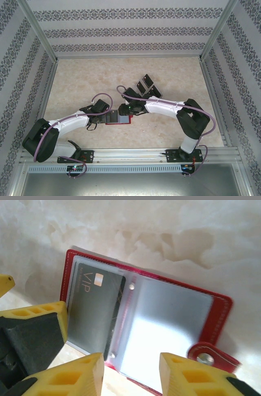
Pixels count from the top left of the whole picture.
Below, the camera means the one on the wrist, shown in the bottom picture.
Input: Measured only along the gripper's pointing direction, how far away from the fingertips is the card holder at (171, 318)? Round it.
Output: 5 cm
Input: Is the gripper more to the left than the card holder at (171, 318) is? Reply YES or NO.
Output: YES
